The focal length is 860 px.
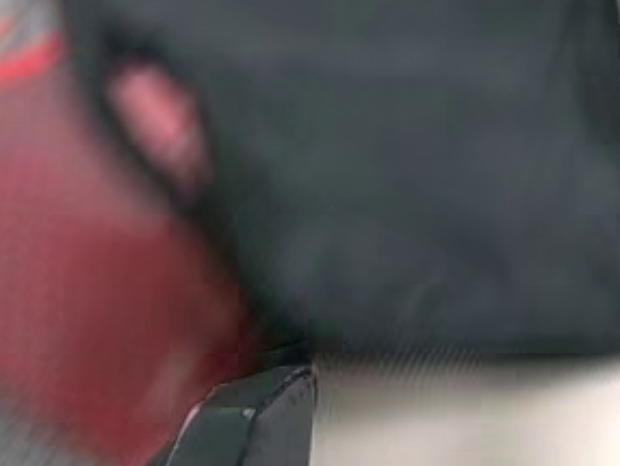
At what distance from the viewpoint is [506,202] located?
0.657 ft

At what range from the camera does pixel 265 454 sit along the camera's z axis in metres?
0.08

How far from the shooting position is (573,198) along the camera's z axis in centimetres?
20.3

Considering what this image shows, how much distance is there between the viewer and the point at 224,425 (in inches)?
3.02

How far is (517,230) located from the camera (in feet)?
0.64

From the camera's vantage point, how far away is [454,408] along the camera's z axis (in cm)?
16.9

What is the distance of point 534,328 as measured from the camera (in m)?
0.17

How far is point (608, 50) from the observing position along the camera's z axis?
0.788 ft
